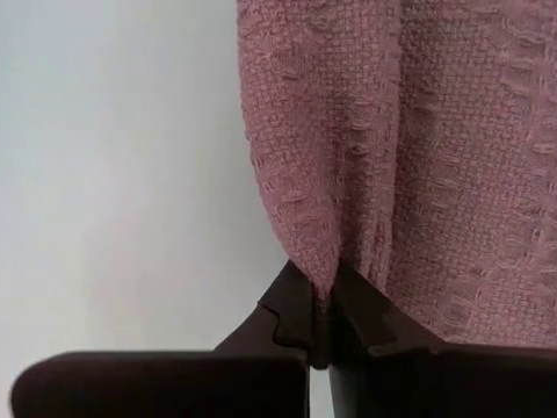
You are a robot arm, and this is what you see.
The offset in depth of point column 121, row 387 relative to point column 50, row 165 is -156 mm.
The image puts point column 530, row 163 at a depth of 123 mm.
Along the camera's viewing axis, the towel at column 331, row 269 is 96 mm out.
